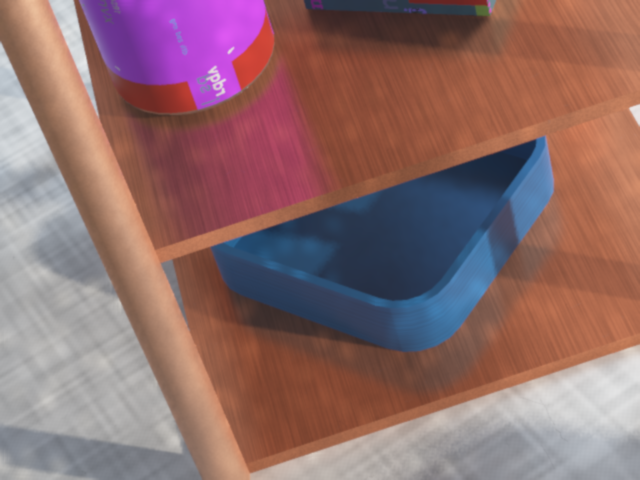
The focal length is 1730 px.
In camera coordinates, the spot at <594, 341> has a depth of 80 cm.
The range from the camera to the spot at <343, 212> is 89 cm.
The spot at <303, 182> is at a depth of 70 cm.
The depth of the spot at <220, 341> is 85 cm.
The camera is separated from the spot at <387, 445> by 79 cm.
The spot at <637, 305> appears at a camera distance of 81 cm.
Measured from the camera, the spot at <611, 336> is 80 cm away.
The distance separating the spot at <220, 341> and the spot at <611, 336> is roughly 19 cm.
